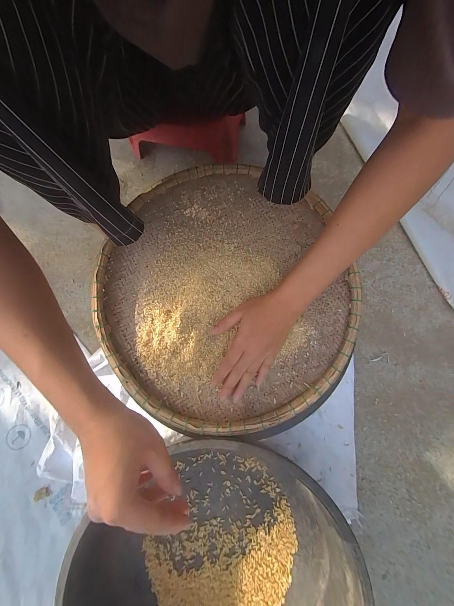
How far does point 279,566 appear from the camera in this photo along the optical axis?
1.269 ft

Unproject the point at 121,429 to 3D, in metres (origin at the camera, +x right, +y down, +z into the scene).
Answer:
(-0.090, 0.107, 0.197)

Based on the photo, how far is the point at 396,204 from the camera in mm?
236

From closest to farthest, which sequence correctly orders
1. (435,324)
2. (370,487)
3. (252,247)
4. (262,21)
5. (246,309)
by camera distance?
(262,21), (246,309), (252,247), (370,487), (435,324)

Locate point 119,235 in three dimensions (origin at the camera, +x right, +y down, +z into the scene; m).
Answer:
(-0.104, -0.066, 0.225)

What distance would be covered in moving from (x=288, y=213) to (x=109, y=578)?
25.31 inches

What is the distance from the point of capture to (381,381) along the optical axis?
45.3 centimetres

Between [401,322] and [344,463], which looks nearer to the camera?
[344,463]

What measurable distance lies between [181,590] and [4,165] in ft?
2.071

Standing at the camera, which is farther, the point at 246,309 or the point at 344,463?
the point at 344,463

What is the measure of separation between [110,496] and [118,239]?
8.55 inches

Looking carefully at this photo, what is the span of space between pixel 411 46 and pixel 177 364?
14.87 inches

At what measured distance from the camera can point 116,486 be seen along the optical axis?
18.0 centimetres

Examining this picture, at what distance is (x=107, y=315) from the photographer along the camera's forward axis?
0.348 metres

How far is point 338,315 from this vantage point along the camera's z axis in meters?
0.355

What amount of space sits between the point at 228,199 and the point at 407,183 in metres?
0.246

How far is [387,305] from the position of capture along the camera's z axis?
1.577 feet

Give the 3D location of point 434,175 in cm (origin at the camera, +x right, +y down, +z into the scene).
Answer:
(19.7, -12.0, 22.0)

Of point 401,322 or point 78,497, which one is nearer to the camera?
point 78,497

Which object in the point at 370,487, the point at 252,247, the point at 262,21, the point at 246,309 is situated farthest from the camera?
the point at 370,487

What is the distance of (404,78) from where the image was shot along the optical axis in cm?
17.1

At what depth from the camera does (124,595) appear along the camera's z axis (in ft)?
1.246

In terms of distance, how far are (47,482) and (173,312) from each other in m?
0.400
